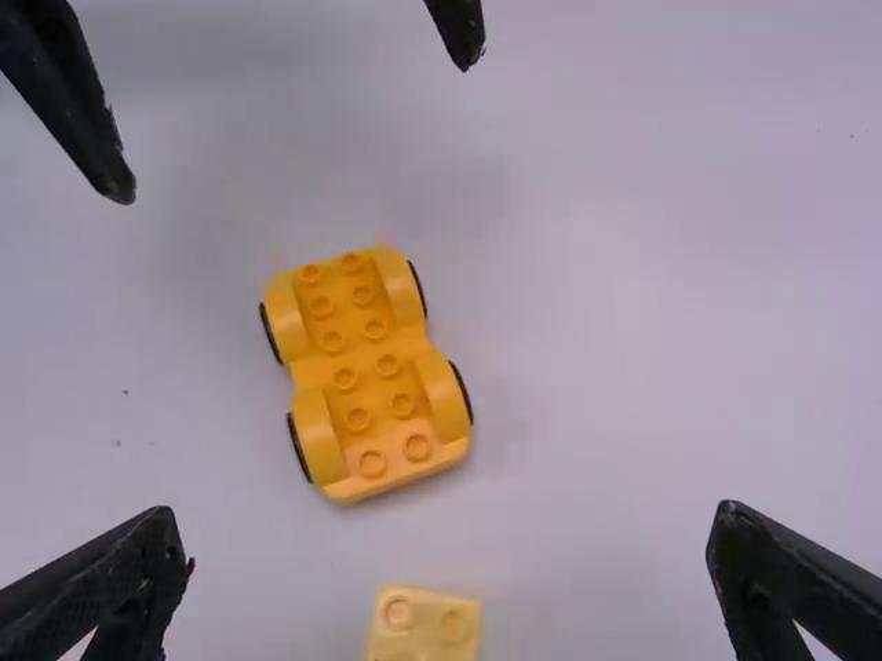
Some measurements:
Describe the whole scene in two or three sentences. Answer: A yellow-orange toy vehicle base with studs on top and dark wheels sits on a plain pale surface. A paler yellow studded brick is partly visible at the bottom edge. Dark gripper fingers reach in from the top and the lower corners.
Determine the displacement, expressed in the gripper frame, that brings the fingertips to the brick located at (425, 627). [centimetres] Digits only. Count right and up and forward as positive. Answer: (-0.6, -7.1, +3.3)
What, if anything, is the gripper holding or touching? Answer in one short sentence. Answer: The gripper doesn't appear to be holding or touching anything.
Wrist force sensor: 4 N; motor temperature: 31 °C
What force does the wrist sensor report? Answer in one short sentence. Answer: The wrist force sensor reports 4 N.
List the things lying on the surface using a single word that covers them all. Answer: Toys
